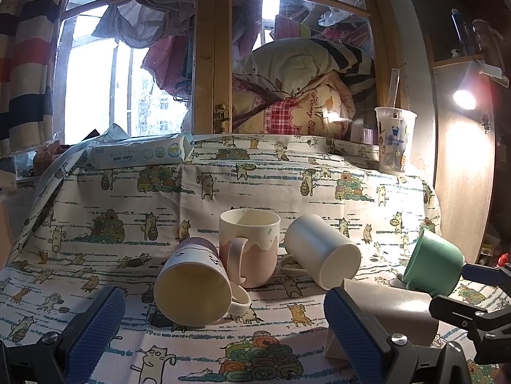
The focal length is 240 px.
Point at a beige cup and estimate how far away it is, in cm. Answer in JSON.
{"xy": [248, 231], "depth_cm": 28.0}
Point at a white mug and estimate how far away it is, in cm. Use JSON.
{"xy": [327, 256], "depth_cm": 27.3}
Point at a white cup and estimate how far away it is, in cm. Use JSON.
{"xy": [395, 124], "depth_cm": 40.0}
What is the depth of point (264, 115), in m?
0.578
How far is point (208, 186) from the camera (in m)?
0.434
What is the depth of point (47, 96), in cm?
34.6
